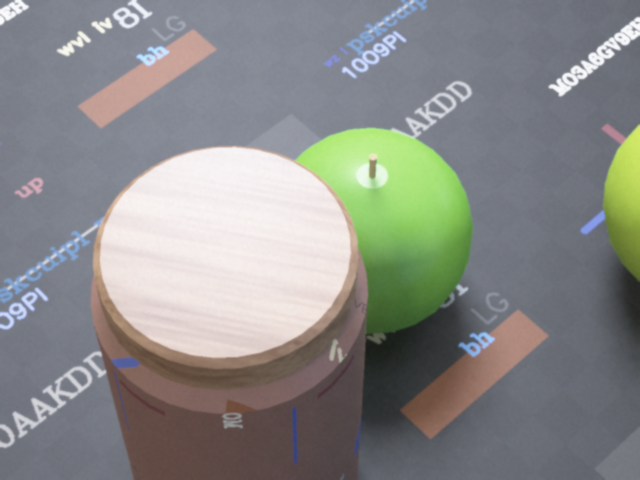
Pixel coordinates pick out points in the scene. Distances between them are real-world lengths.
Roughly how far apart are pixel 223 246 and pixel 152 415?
0.049 m

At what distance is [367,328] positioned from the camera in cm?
48.2

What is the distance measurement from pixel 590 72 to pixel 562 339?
4.89 inches

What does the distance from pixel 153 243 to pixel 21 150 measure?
20.7cm

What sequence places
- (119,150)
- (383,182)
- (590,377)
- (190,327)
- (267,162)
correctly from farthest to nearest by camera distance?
(119,150), (590,377), (383,182), (267,162), (190,327)

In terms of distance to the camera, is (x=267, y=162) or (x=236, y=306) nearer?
(x=236, y=306)

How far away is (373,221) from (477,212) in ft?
0.290

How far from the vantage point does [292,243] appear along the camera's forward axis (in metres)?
0.365

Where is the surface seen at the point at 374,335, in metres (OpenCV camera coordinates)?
(0.019, 0.034, 0.511)

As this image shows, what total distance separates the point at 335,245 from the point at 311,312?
0.067ft

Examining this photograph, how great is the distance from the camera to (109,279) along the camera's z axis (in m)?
0.359

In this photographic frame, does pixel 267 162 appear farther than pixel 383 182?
No

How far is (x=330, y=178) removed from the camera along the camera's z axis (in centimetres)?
47.1

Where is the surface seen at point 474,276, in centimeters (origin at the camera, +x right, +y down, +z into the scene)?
(5.6, 1.3, 52.5)

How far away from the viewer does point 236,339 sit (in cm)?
35.0

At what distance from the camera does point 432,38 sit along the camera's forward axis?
58.7 centimetres

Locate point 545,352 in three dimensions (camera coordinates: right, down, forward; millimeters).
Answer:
(79, 39, 507)

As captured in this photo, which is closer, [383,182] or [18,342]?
[383,182]

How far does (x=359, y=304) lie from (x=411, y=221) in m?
0.093

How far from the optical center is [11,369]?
503 mm

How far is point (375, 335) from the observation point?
511 mm

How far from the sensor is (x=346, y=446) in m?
0.419

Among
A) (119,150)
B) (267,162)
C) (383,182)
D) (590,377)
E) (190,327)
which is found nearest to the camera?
(190,327)
